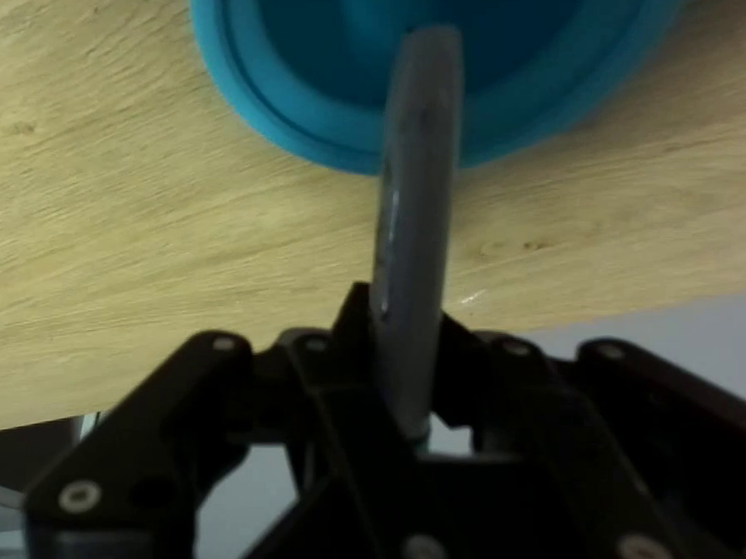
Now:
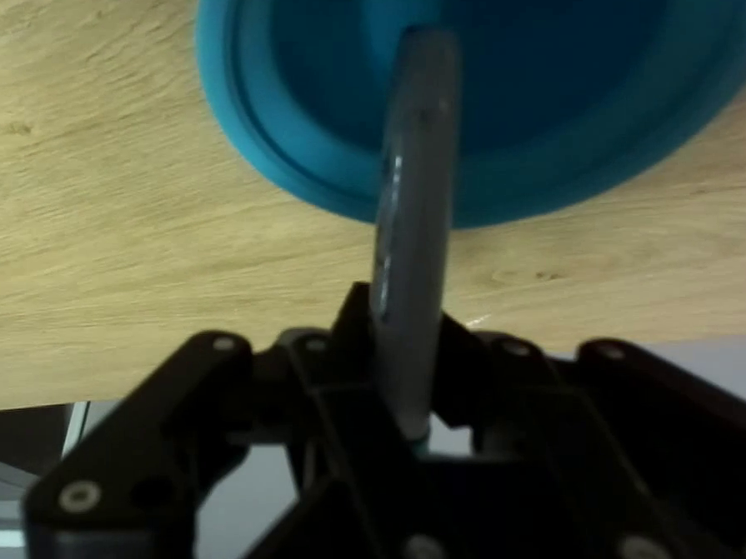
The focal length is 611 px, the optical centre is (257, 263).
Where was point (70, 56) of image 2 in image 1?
[70, 53]
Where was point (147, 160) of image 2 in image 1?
[146, 152]
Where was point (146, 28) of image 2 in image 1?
[140, 21]
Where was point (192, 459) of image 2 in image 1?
on the gripper
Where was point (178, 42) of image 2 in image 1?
[171, 33]
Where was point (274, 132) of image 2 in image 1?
[265, 88]
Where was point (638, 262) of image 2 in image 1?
[619, 226]
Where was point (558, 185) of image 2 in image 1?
[527, 123]
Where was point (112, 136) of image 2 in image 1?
[112, 130]
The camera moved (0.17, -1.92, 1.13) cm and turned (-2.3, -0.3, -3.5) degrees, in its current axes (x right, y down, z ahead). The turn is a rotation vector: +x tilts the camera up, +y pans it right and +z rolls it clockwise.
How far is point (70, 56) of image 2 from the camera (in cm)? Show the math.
Same point in image 1: (70, 53)
Lens distortion: small
With the camera's turn undone = (70, 53) rotated by (2.3, 0.3, 3.5) degrees = (85, 14)
Parallax in y = 14 - 56 = -42 px
Pixels from centre = 14 - 263 = -249 px
Depth = (focal length * move down - pixels from centre * move ahead) / parallax = (611 * (-1.92) - (-249) * 1.13) / (-42) = (-1173.12 - (-281.37)) / (-42) = -891.75 / (-42) = 21.2 cm
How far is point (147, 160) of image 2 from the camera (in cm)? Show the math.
Same point in image 1: (146, 152)
Lens distortion: small
With the camera's turn undone = (146, 152) rotated by (2.3, 0.3, 3.5) degrees = (156, 120)
Parallax in y = 120 - 160 = -40 px
Pixels from centre = 120 - 263 = -143 px
Depth = (focal length * move down - pixels from centre * move ahead) / parallax = (611 * (-1.92) - (-143) * 1.13) / (-40) = (-1173.12 - (-161.59)) / (-40) = -1011.53 / (-40) = 25.3 cm
